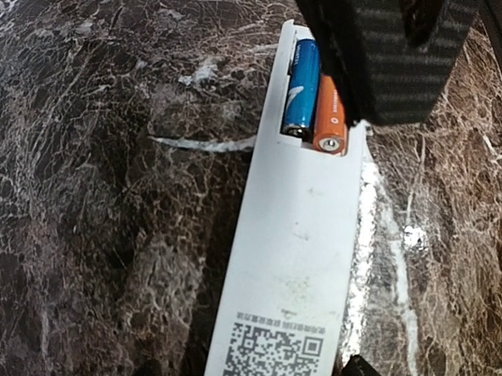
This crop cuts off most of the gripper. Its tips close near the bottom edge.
Looking at the gripper, is the blue battery near (x=303, y=86) off to its left or its right? Tell me briefly.
Answer:
From what I can see, right.
Looking at the gripper, is the orange battery near (x=331, y=133) off to its left or its right? Tell me briefly.
Answer:
From what I can see, right.
How far away does the orange battery near (x=331, y=133) sit from the point where this was shot? Tell me briefly.
Answer:
Roughly 3.8 inches.
Which vertical way does the arm shift, in its camera's picture, to aim straight at the orange battery near (x=331, y=133)? Tell me briefly.
Answer:
Up, in the camera frame.
